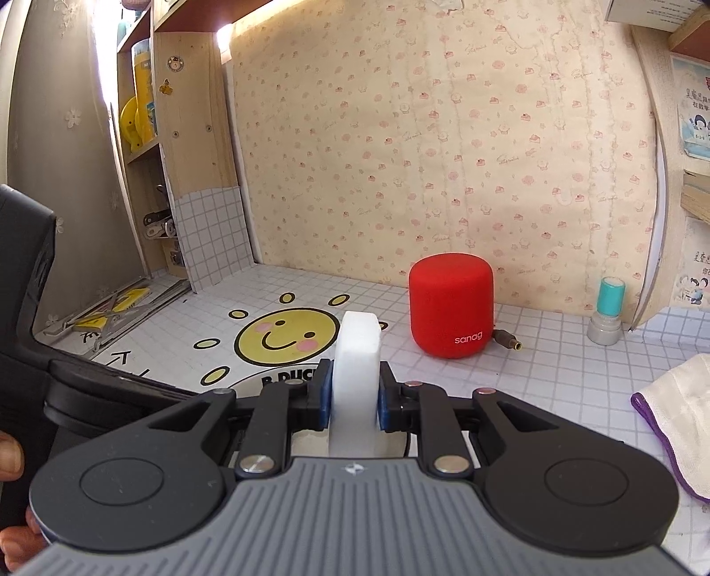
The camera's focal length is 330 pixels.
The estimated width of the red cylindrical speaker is 0.075 m.
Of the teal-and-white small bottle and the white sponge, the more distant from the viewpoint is the teal-and-white small bottle.
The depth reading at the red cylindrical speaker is 0.265 m.
